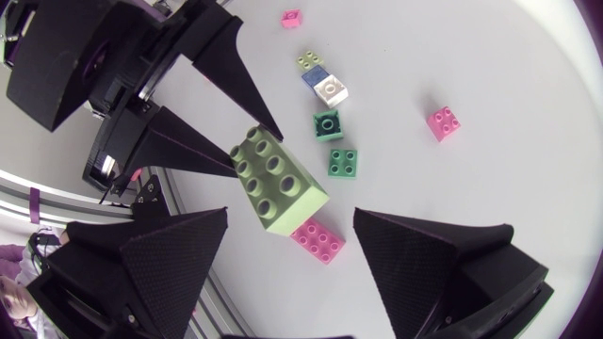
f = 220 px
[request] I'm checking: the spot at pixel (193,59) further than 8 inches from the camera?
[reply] no
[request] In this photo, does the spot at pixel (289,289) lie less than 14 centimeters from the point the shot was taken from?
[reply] no
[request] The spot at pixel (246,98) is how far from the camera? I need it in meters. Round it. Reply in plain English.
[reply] From the lens, the spot at pixel (246,98) is about 0.11 meters away.
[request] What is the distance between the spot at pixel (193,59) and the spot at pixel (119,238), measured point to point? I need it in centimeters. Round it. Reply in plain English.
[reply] The distance from the spot at pixel (193,59) to the spot at pixel (119,238) is 8 centimeters.
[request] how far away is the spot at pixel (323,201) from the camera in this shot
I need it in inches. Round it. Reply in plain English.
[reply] The spot at pixel (323,201) lies at roughly 4 inches from the camera.
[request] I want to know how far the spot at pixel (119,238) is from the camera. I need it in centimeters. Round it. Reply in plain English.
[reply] In this image, the depth of the spot at pixel (119,238) is roughly 4 centimeters.
